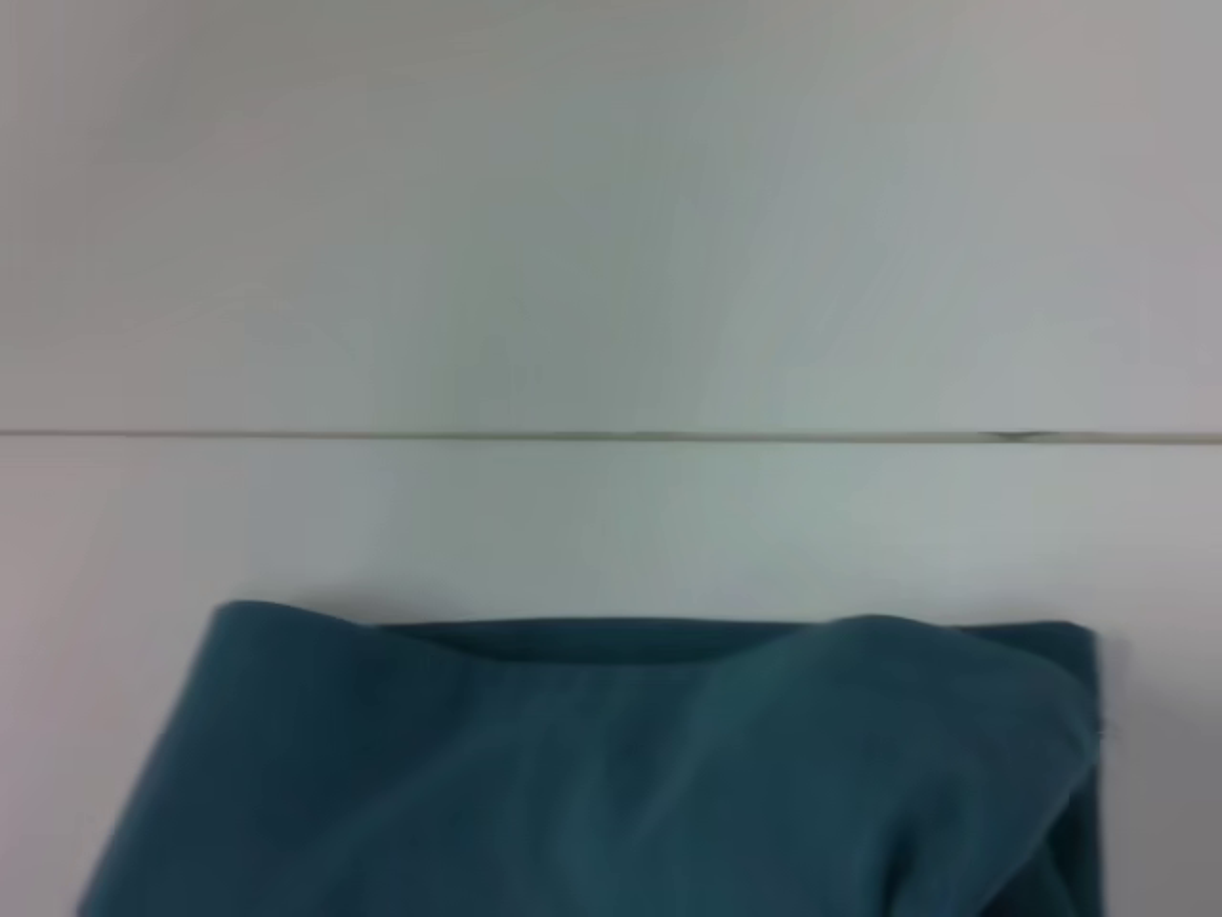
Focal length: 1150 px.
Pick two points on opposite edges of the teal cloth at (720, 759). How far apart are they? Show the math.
True size ~ 23.7 cm
Endpoints: (151, 759), (1095, 759)
Size in the image = 1095 - 151 = 944 px
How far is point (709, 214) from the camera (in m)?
0.41
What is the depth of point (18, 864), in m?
0.35
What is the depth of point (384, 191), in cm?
48.7
